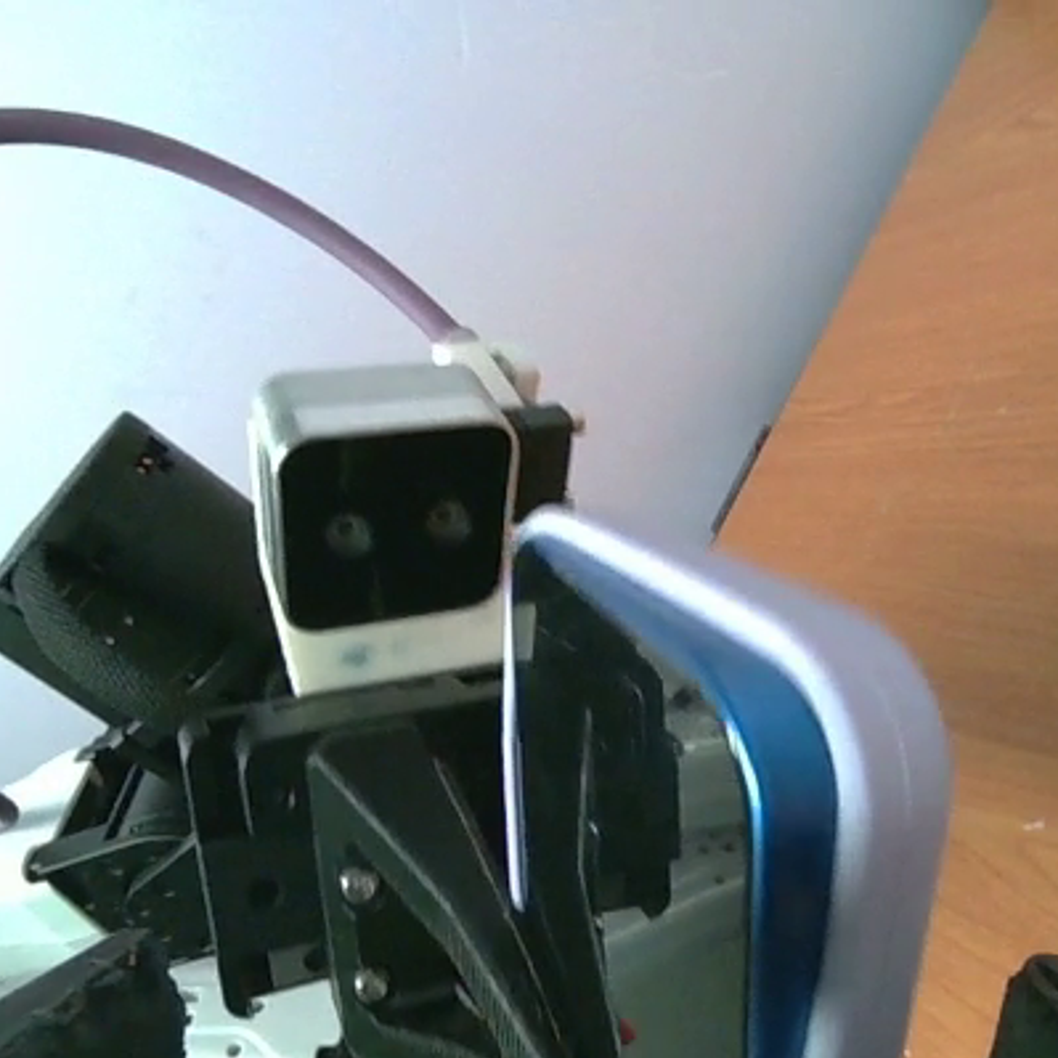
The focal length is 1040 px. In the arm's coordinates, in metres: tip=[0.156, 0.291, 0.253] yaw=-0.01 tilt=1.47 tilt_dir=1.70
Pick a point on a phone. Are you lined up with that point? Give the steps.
Phone: at (727, 749)
Going straight down, the gripper lands: right of the picture
Offset right in the picture ≈ 0.029 m, ignoring height (the point only appears left of the landing spot because of the viewpoint)
Offset up in the picture ≈ 0.002 m
Picture right, in the arm's axes = (cos(yaw), sin(yaw)) = (cos(-0.01), sin(-0.01)) = (1.000, -0.010)
Picture up, in the arm's axes = (-sin(yaw), cos(yaw)) = (0.010, 1.000)
Move = offset right × picture right + offset up × picture up = 0.029 × (1.000, -0.010) + 0.002 × (0.010, 1.000) = (0.029, 0.002) m
New position = tip + move = (0.156, 0.291) + (0.029, 0.002) = (0.185, 0.293) m
Distance to move = √(0.029² + 0.002²) = 0.029 m
Lined up (within 0.02 m)? 0.029 ≥ 0.02, so no
